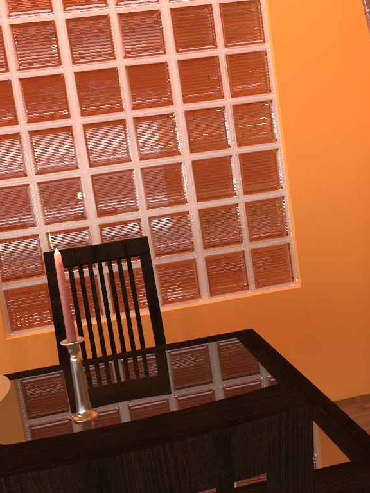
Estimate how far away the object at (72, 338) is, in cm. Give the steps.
Endpoints: (56, 249), (86, 430)
Physical span ≈ 30.1 cm
Span in pixels = √((86 - 56)² + (430 - 249)²) = 183 px
Focal length ≈ 570 px
Depth = focal length · physical span / span in pixels = 570 · 30.1 / 183 = 93.8 cm
